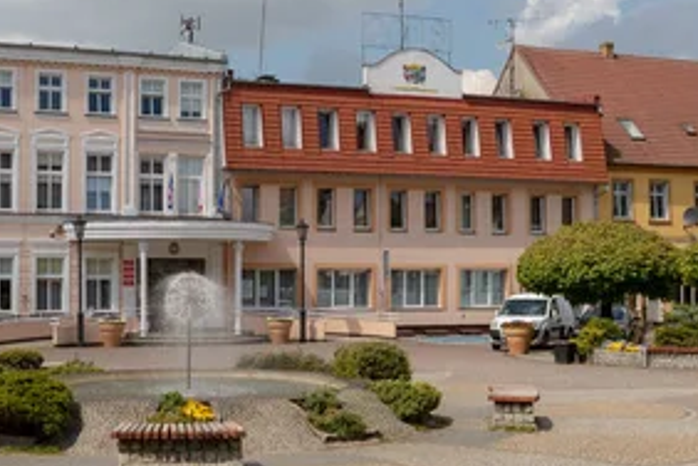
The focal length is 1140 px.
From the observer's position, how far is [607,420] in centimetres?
1656

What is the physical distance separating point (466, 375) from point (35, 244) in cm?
2013

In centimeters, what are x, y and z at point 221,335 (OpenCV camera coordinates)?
(-444, 358, 3929)

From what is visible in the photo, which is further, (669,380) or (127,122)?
(127,122)

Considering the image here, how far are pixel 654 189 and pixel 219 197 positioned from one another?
64.1ft

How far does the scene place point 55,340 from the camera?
34.8m

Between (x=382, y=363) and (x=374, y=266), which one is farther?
(x=374, y=266)

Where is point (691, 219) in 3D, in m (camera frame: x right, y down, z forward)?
(9.62, -0.37, 33.07)

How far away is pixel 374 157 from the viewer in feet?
146

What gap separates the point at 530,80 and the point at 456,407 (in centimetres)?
3605

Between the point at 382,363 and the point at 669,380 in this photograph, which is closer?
the point at 382,363

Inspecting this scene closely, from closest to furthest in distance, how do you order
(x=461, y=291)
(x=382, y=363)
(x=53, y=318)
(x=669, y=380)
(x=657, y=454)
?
(x=657, y=454) < (x=382, y=363) < (x=669, y=380) < (x=53, y=318) < (x=461, y=291)

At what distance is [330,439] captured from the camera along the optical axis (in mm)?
13733

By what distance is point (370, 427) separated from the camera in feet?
46.9

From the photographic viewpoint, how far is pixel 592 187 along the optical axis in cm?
4872

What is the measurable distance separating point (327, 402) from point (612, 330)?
17114mm

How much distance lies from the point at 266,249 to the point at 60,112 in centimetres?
912

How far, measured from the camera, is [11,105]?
4006 centimetres

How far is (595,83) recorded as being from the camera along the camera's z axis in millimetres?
52416

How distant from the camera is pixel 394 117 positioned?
45.5m

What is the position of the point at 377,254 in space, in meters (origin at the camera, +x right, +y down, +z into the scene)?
(1.09, 0.83, 44.86)

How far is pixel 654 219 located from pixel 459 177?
9670 mm

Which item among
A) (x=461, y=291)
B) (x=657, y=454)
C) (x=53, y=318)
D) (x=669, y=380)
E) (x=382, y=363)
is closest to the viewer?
(x=657, y=454)
